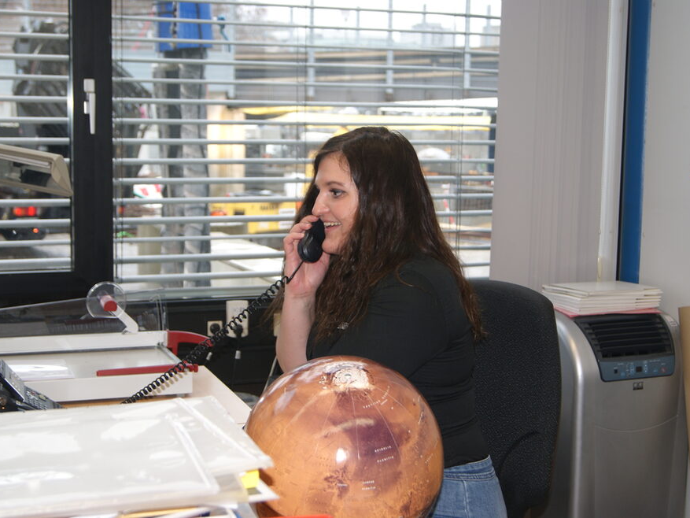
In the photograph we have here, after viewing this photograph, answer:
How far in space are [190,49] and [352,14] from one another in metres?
0.65

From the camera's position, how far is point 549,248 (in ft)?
9.77

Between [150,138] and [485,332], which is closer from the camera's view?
[485,332]

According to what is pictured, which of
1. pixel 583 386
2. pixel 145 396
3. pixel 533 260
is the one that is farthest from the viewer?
pixel 533 260

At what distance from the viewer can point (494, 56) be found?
3.31 meters

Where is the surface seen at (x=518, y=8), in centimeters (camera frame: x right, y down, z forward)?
(61, -88, 283)

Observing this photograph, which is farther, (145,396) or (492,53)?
(492,53)

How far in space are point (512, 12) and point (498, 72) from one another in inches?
8.7

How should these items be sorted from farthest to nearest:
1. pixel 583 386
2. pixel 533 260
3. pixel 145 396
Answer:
pixel 533 260
pixel 583 386
pixel 145 396

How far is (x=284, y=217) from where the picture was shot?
3138 mm

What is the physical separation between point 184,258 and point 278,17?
3.23ft

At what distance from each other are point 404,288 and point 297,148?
5.29 feet

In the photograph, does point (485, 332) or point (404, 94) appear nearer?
point (485, 332)

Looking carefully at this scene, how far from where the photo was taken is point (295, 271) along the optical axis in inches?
76.1

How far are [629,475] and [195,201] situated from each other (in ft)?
5.83

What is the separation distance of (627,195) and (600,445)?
3.43ft

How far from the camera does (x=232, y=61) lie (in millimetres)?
3031

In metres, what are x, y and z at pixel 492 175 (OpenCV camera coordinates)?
(0.61, -0.34, 3.32)

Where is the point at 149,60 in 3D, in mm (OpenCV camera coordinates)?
(-717, -730, 2913)

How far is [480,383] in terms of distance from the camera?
191cm

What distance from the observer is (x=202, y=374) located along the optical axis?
2.05 m

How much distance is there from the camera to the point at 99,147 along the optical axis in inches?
113

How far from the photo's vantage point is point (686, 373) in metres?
2.60
